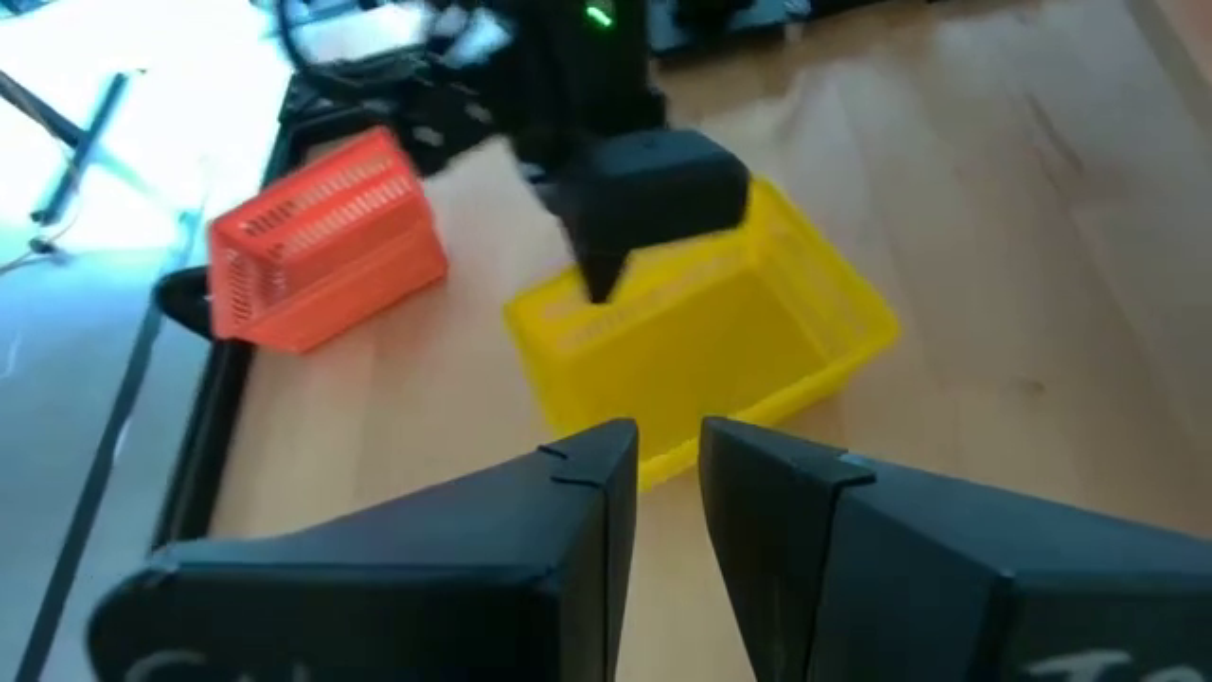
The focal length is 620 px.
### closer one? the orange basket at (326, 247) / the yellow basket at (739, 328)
the yellow basket

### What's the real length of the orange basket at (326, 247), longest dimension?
16.8 centimeters

